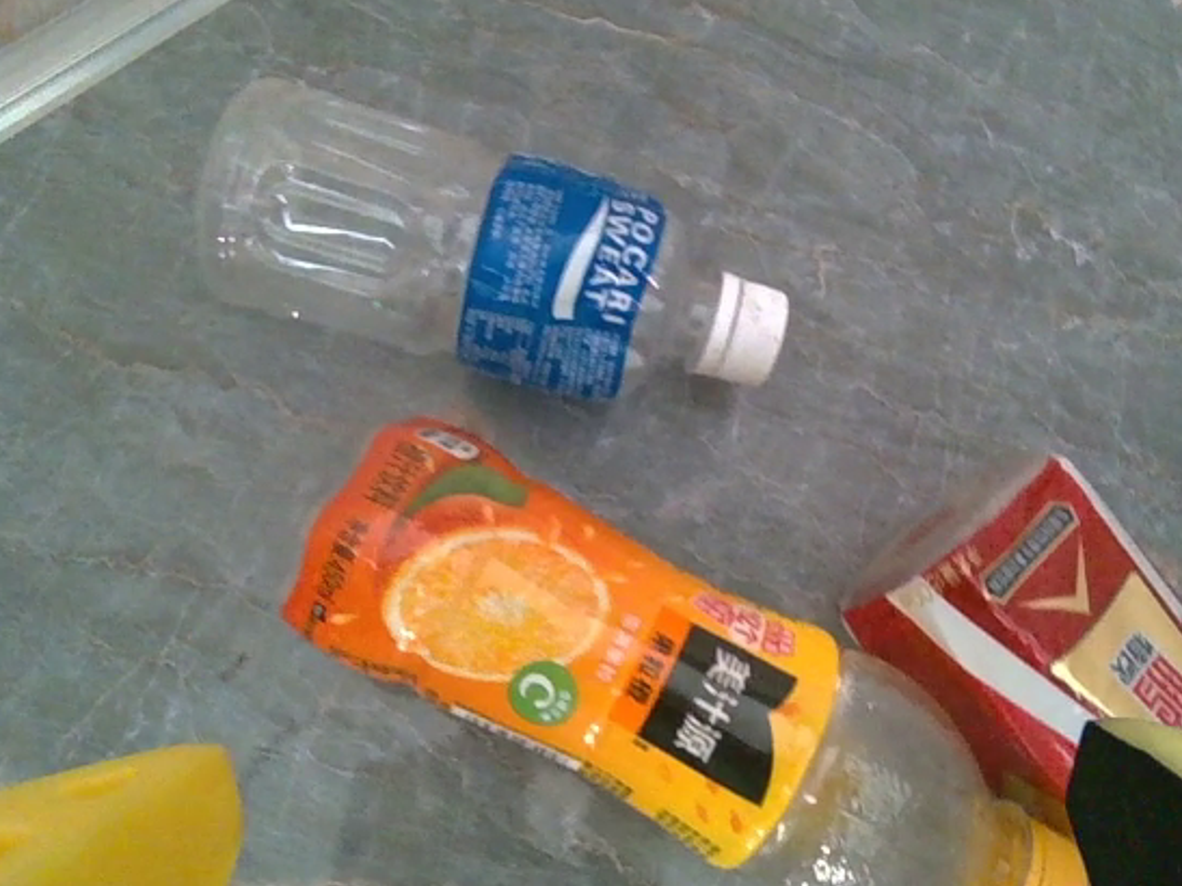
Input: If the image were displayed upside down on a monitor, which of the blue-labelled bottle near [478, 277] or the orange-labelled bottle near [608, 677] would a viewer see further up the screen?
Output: the orange-labelled bottle
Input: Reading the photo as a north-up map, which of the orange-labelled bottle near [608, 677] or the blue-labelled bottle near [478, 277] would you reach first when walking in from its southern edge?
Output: the orange-labelled bottle
